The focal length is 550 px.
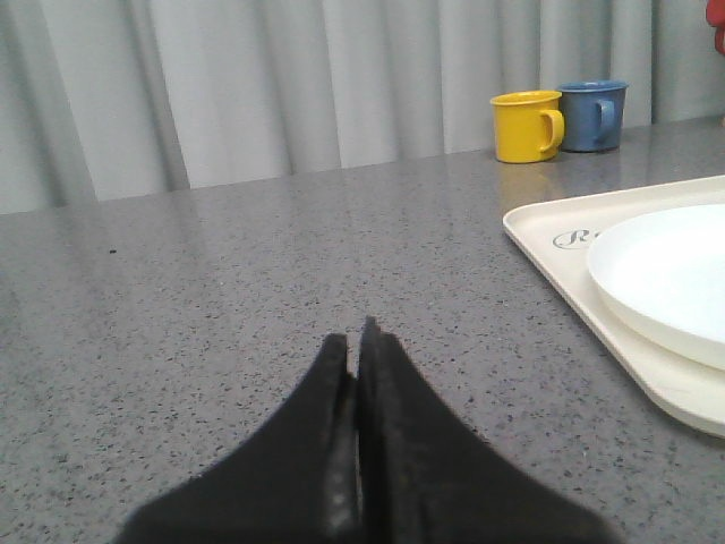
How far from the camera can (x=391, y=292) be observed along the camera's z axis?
0.362m

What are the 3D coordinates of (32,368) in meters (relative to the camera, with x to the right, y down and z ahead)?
(-0.197, 0.073, 0.333)

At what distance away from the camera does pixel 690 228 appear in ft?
1.187

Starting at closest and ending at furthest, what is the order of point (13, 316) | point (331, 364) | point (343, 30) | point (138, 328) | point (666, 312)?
point (331, 364)
point (666, 312)
point (138, 328)
point (13, 316)
point (343, 30)

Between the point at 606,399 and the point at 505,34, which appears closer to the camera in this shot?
the point at 606,399

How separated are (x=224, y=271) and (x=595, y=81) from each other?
0.529m

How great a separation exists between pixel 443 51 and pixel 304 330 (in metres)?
0.465

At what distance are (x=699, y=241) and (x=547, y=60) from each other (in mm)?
397

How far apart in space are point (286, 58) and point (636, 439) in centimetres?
57.8

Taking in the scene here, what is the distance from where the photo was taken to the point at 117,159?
0.689 meters

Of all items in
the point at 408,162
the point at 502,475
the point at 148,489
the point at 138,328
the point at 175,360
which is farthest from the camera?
the point at 408,162

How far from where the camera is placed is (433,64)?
0.681m

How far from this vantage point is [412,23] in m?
0.662

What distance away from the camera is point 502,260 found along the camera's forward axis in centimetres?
38.5

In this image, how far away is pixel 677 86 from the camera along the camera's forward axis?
0.703m

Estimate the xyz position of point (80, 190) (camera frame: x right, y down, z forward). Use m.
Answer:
(-0.362, -0.072, 0.718)

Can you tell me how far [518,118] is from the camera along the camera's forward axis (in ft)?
1.978

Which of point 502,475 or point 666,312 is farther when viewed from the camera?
point 666,312

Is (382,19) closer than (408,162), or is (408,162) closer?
(382,19)

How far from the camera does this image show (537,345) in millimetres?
284

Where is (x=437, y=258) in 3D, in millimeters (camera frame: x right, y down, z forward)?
(54, 9, 402)

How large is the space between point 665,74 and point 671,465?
2.086ft

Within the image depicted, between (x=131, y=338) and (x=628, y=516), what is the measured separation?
0.950 ft
